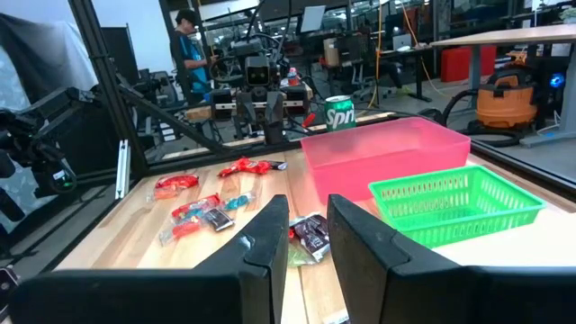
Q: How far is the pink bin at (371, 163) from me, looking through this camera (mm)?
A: Roughly 442 millimetres.
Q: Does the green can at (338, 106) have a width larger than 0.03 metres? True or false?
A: True.
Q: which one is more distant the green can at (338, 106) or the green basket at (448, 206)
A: The green can.
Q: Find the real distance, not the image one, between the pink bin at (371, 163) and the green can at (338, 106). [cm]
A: Roughly 22.0 centimetres.
